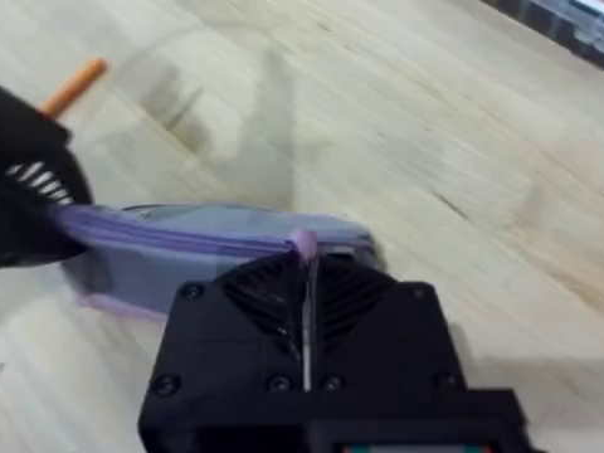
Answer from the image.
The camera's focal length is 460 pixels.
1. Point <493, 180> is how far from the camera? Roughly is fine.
306 mm
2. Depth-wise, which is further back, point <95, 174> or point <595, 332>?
Point <95, 174>
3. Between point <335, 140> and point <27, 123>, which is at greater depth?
Point <335, 140>
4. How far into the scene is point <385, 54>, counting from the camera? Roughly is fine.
349 mm
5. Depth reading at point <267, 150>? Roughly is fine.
350 mm
